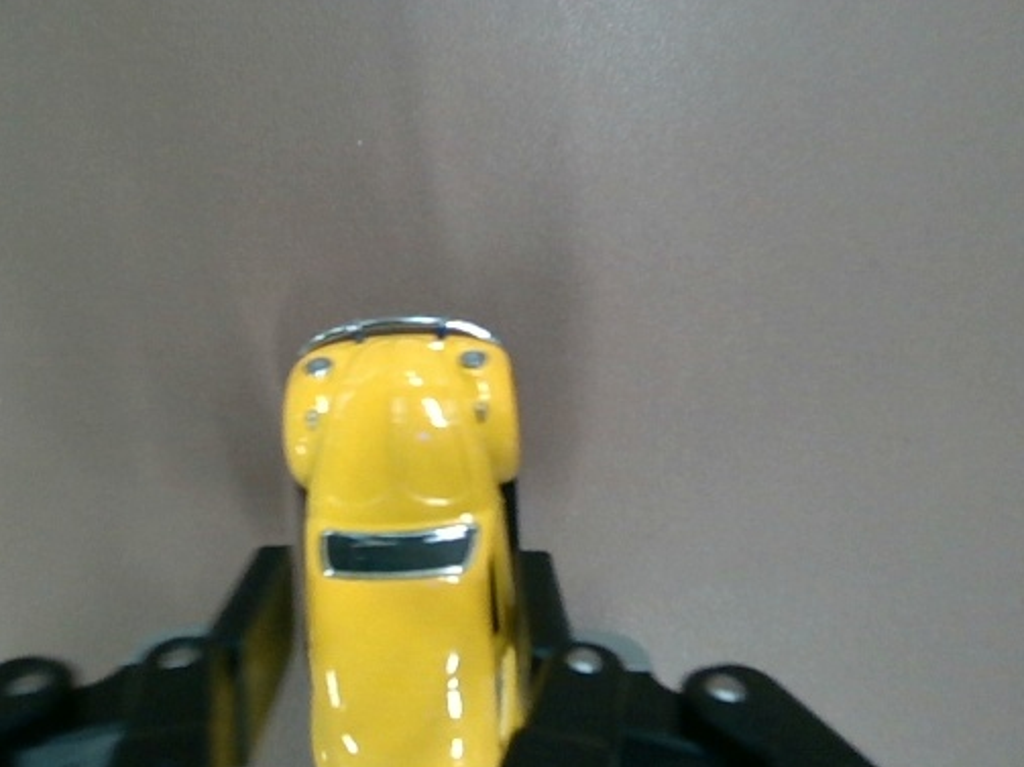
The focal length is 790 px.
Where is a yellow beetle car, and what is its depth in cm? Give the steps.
Location: (402, 405)
Edge pixels: (304, 556), (511, 553)
Size in the image = √((511 - 304)² + (556 - 553)²) = 207 px
Physical size ≈ 3.8 cm
Depth = focal length × physical size / size in the image = 790 × 3.8 / 207 = 14.5 cm
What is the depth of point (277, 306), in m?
0.171
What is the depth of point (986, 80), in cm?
16.4
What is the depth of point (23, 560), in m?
0.176
